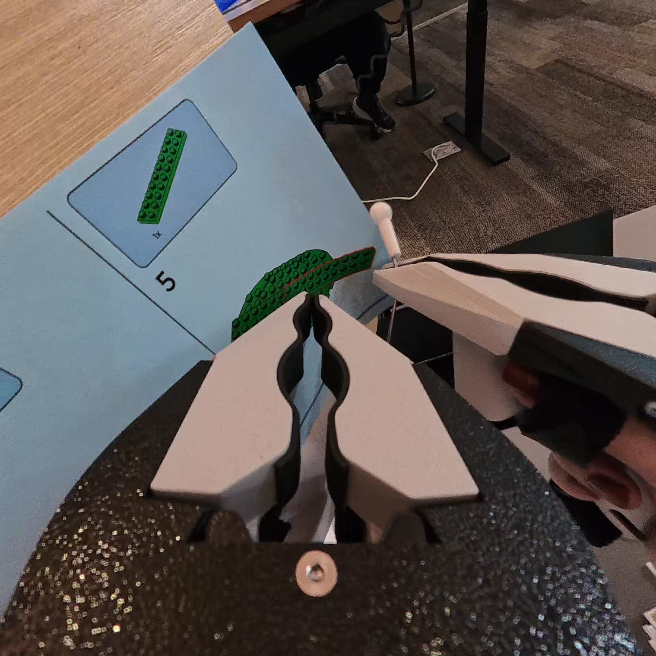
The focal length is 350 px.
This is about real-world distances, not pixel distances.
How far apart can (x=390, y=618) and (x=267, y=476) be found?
0.03 m

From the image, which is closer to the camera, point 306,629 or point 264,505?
point 306,629

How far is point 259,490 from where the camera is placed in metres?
0.07

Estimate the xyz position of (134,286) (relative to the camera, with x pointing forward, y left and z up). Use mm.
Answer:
(94, 54, 11)

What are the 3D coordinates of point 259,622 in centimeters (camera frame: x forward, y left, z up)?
(4.4, 0.9, -3.8)

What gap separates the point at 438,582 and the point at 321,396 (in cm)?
10.1

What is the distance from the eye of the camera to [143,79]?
0.09 metres

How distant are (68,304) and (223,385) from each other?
4.3 cm

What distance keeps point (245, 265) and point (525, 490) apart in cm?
9.8

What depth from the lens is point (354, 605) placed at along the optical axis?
0.151 ft

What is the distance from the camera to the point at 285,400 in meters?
0.08

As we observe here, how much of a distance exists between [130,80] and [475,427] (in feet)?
0.41

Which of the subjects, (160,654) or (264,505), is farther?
(264,505)

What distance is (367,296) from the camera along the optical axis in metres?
0.17

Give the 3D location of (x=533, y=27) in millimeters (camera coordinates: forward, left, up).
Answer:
(2361, -1325, 1945)

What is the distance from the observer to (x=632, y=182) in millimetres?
1363

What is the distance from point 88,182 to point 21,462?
0.229 feet

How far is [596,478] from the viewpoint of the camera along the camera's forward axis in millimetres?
132

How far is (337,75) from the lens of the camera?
2853 millimetres

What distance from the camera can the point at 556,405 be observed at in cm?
11.3
